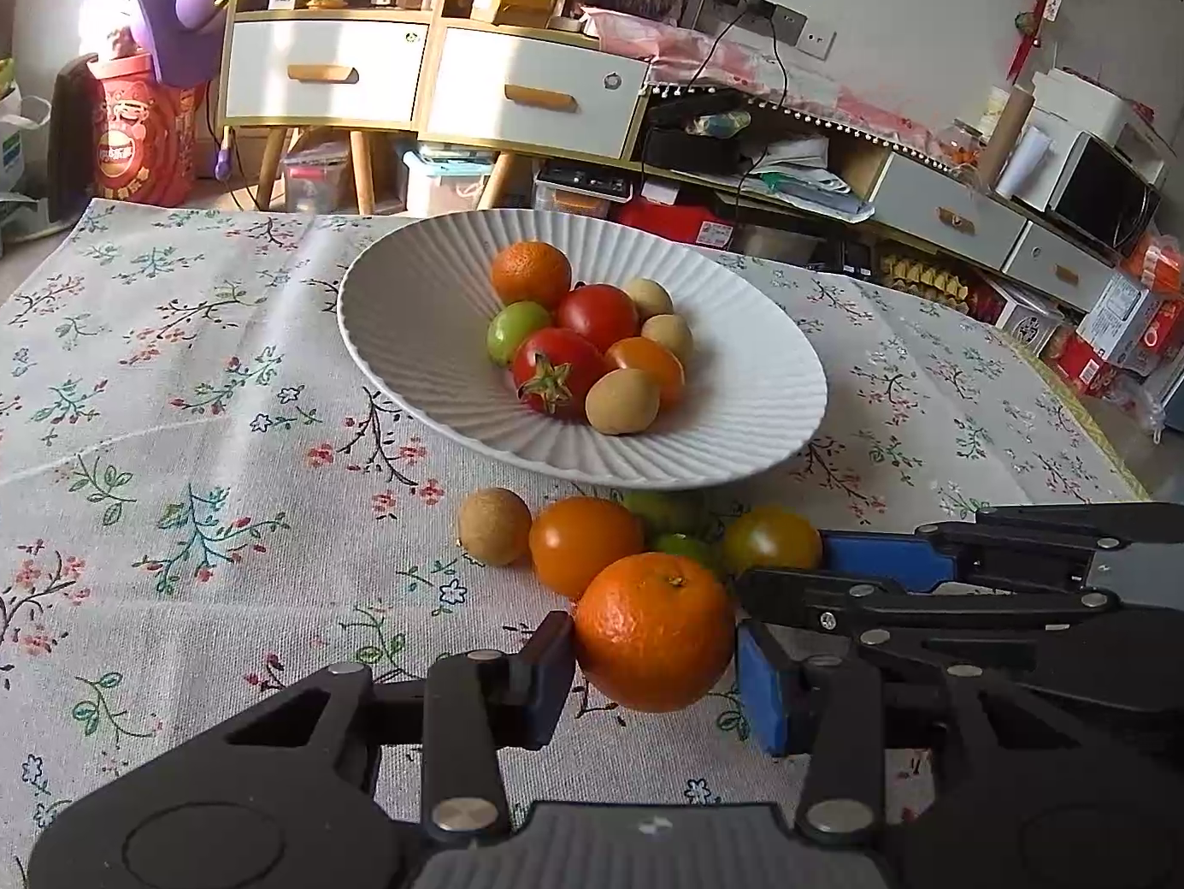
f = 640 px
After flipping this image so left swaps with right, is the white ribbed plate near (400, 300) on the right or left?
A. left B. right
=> B
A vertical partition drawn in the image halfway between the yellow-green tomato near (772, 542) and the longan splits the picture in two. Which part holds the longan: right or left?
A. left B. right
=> A
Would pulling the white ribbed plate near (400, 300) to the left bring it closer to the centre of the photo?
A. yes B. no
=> B
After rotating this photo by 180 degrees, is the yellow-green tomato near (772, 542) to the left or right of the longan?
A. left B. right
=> A
